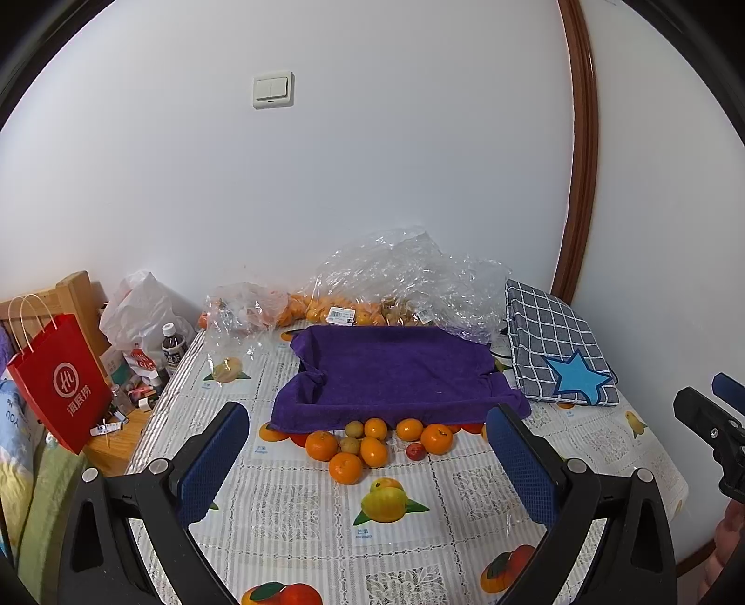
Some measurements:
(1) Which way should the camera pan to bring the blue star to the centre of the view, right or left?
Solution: Right.
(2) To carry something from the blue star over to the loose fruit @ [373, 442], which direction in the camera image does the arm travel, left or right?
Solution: Left.
